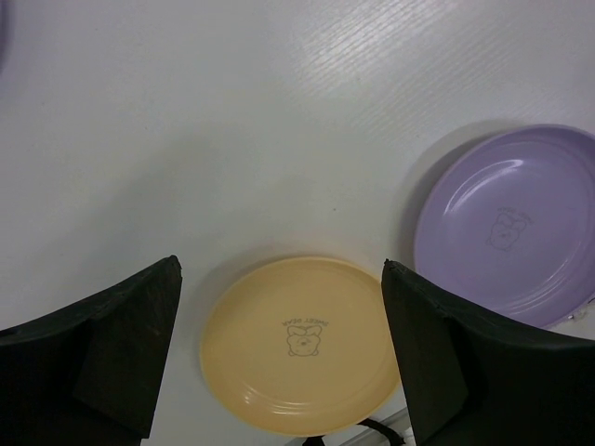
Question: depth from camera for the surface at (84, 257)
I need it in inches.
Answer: Approximately 12.6in

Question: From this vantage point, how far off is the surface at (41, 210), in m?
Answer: Approximately 0.304m

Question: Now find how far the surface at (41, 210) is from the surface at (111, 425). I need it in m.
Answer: Approximately 0.279m

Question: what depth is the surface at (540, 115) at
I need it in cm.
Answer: Approximately 31.0cm

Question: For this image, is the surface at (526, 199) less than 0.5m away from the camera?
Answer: Yep

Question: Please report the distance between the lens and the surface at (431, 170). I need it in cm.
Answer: Approximately 31.9cm

